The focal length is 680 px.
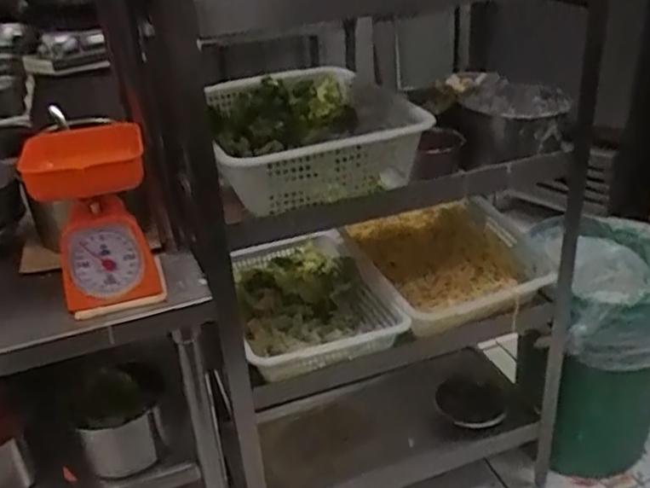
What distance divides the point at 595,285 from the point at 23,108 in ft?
5.34

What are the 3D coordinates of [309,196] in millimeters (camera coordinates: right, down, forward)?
(-24, -74, 1066)

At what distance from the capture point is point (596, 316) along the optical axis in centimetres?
144.7

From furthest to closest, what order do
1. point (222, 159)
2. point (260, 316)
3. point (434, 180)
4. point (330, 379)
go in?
point (260, 316) → point (330, 379) → point (434, 180) → point (222, 159)

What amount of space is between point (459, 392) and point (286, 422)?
17.76 inches

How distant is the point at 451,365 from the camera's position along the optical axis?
172.2 centimetres

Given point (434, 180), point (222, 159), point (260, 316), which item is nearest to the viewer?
point (222, 159)

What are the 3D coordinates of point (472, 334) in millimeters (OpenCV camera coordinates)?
(297, 183, 1375)

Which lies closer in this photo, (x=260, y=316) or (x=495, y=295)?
(x=495, y=295)

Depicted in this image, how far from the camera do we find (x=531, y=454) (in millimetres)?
1610

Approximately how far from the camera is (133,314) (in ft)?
3.10

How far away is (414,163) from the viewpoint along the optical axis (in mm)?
1127

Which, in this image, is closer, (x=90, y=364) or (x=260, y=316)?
(x=90, y=364)

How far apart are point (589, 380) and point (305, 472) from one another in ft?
2.31

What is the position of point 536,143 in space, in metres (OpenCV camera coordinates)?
(0.368, -0.175, 1.190)

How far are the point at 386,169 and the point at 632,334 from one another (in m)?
0.78

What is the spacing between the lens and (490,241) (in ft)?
4.66

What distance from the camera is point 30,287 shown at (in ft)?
3.47

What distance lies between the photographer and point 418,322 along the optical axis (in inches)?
49.71

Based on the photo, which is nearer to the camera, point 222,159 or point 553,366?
point 222,159

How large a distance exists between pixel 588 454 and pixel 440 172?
3.237 feet

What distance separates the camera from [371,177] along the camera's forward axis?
1069 mm

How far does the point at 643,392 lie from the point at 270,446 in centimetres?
90.8
